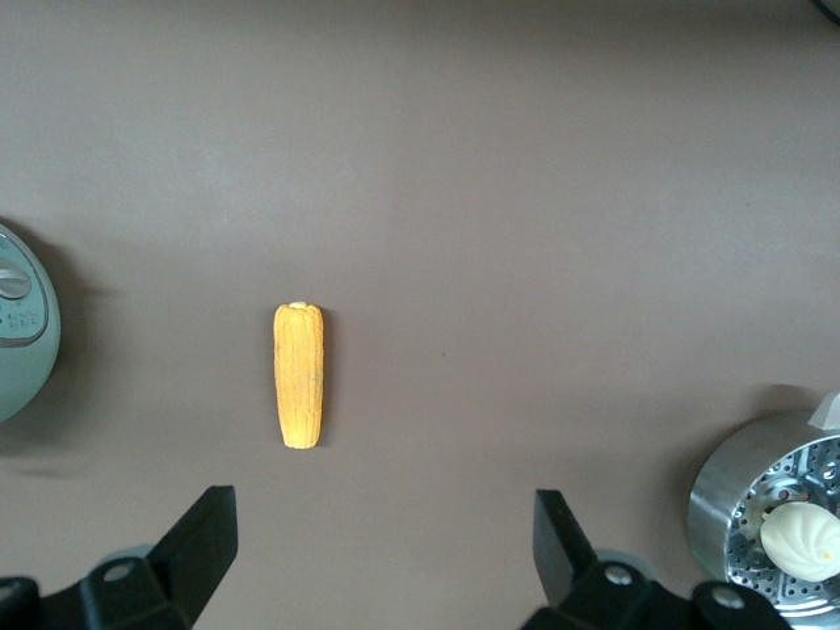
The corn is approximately 5.0 cm in width.
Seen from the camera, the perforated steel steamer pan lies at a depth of 50.5 cm.
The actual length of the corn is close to 15.6 cm.
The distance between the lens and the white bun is 51.5 cm.
